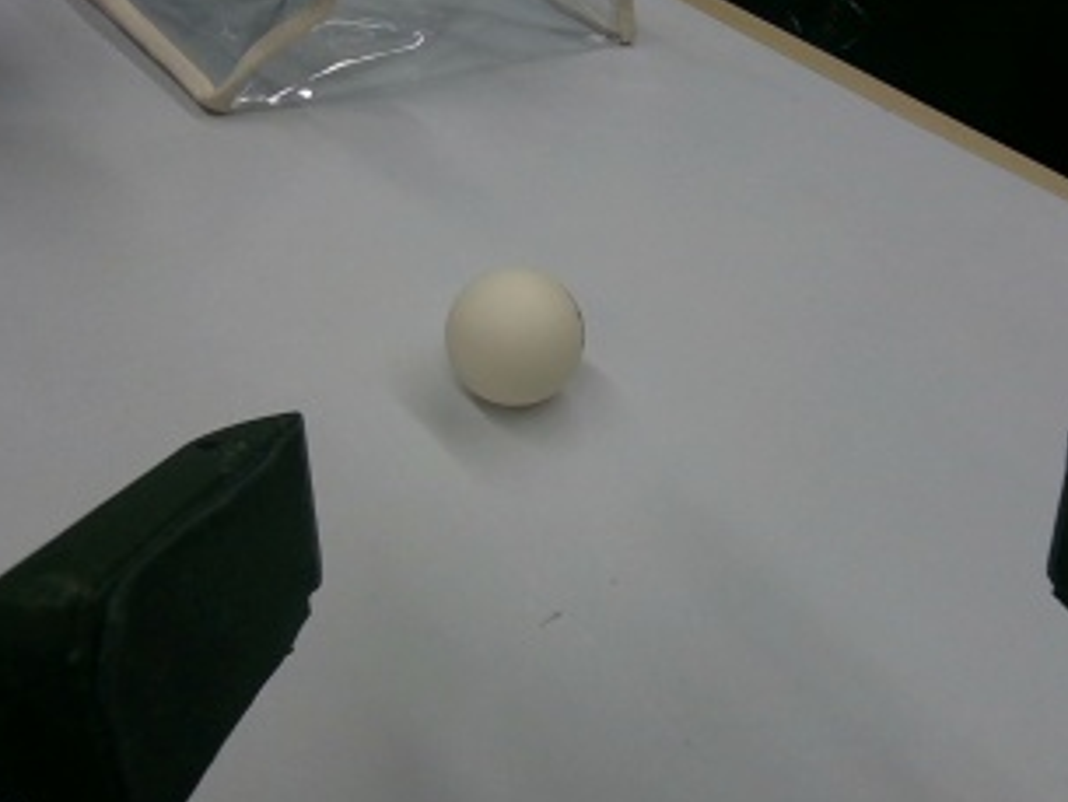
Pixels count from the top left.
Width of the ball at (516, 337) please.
3.8 centimeters
